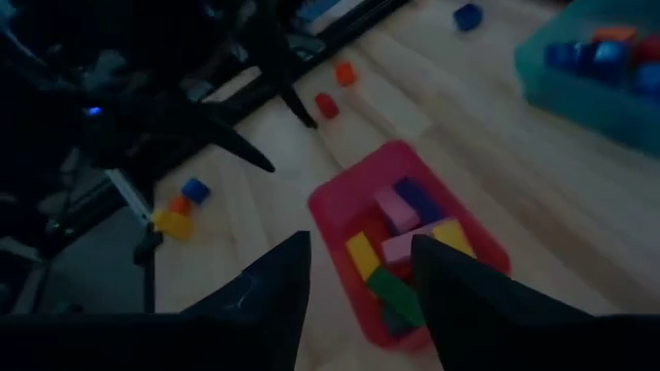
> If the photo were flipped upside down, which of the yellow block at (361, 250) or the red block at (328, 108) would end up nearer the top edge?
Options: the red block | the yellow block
the yellow block
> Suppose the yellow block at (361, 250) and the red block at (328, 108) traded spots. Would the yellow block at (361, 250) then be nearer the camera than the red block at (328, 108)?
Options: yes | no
no
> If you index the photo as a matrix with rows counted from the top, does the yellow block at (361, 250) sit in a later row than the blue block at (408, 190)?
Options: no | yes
yes
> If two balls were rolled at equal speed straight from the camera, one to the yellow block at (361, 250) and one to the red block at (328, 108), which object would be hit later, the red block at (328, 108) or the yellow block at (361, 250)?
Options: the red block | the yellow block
the red block
